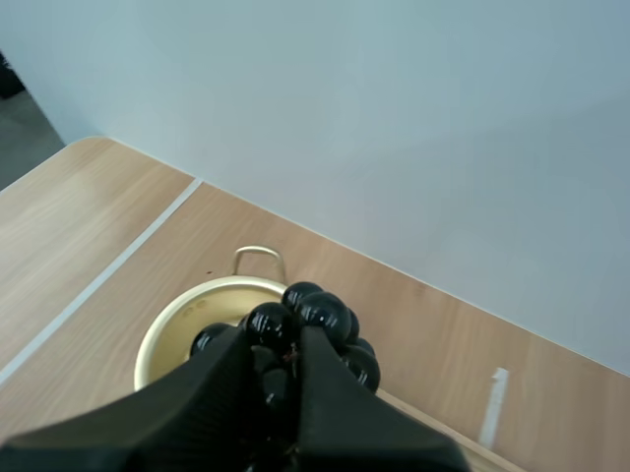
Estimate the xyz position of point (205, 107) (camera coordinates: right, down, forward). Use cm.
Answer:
(-13.1, -15.1, 43.4)

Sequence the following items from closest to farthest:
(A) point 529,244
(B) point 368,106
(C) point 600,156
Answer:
1. (C) point 600,156
2. (B) point 368,106
3. (A) point 529,244

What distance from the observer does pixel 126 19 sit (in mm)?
392

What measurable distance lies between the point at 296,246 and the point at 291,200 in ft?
0.196

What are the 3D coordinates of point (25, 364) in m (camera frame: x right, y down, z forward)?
(-0.305, 0.130, 0.392)

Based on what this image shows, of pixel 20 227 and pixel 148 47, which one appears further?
pixel 20 227

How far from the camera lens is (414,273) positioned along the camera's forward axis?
0.465 metres

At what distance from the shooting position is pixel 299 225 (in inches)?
20.21

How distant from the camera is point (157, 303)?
43.9 centimetres

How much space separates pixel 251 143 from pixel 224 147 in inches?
2.04

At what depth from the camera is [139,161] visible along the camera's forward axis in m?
0.575

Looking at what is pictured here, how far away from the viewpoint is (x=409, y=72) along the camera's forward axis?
28.3 cm

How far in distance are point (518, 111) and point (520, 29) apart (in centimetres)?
5.6

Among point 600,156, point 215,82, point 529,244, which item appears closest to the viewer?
point 600,156

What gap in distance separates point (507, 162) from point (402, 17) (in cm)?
13.6

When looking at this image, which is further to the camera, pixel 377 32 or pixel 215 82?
pixel 215 82

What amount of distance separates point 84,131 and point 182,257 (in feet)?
1.103

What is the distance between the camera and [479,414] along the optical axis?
37.9cm

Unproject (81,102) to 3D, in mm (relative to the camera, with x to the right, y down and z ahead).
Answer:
(-358, -206, 568)

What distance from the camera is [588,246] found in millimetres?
318

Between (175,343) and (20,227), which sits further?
(20,227)

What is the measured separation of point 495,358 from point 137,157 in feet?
1.837

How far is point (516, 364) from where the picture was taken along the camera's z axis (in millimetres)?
410
